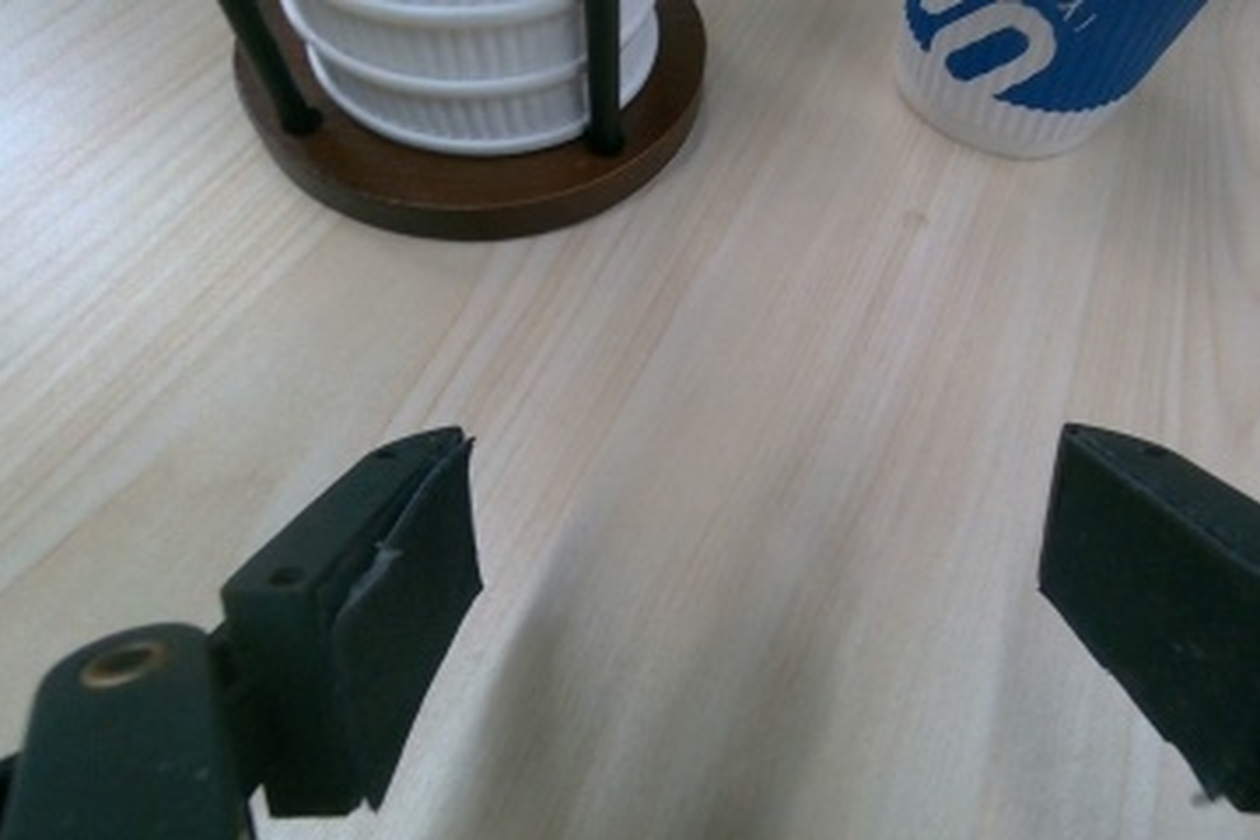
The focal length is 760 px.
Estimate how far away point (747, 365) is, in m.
0.152
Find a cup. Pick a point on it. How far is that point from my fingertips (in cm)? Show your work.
Where the fingertips would meet: pixel (756, 463), depth ~ 11.2 cm
Cup: pixel (1016, 68), depth ~ 16.6 cm
Ahead = object depth - fingertip depth = 16.6 - 11.2 = 5.4 cm
Right of the fingertips ~ 6.3 cm
Down from the fingertips ~ -8.4 cm
Distance = sqrt(ahead**2 + right**2 + down**2) = sqrt(5.4**2 + 6.3**2 + (-8.4)**2) = 11.8 cm
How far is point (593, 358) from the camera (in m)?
0.150
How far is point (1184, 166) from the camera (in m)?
0.195
